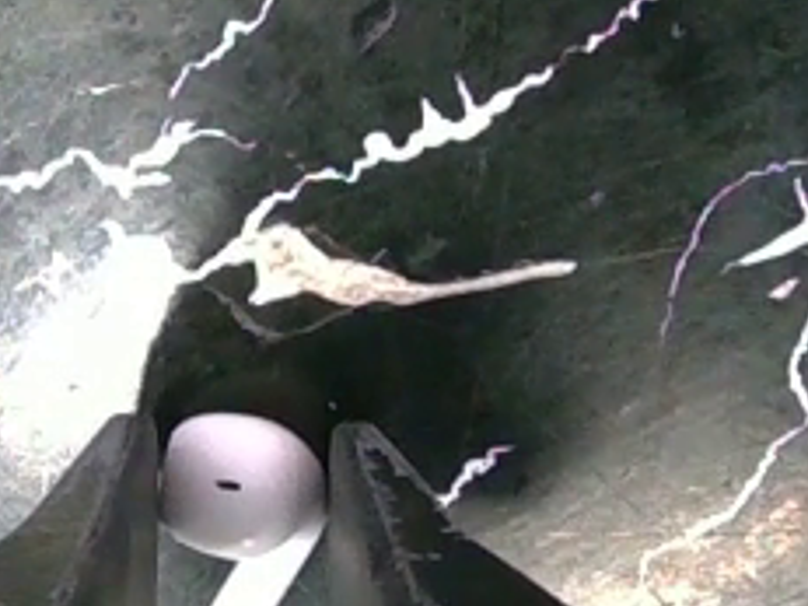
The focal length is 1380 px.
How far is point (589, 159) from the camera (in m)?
0.139
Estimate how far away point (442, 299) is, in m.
0.145
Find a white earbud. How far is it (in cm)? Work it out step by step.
Location: (246, 478)
Opposite edges: (180, 541), (316, 541)
Size in pixels = 316 - 180 = 136 px
Physical size ≈ 1.5 cm
Depth = focal length · physical size / size in pixels = 1380 · 1.5 / 136 = 15.2 cm
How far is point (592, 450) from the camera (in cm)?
14.8
